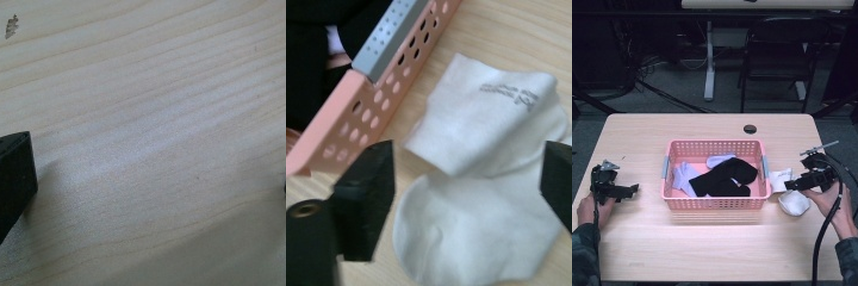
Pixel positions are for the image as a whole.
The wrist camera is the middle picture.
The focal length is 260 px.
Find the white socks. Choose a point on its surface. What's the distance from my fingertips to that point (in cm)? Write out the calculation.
Where the fingertips would meet: pixel (467, 157), depth ~ 11.2 cm
White socks: pixel (492, 179), depth ~ 18.6 cm
Ahead = object depth - fingertip depth = 18.6 - 11.2 = 7.4 cm
Right of the fingertips ~ 2.4 cm
Down from the fingertips ~ 2.0 cm
Distance = sqrt(ahead**2 + right**2 + down**2) = sqrt(7.4**2 + 2.4**2 + 2.0**2) = 8.0 cm
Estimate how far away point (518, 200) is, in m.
0.180
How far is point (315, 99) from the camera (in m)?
0.197
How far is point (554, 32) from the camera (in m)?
0.207
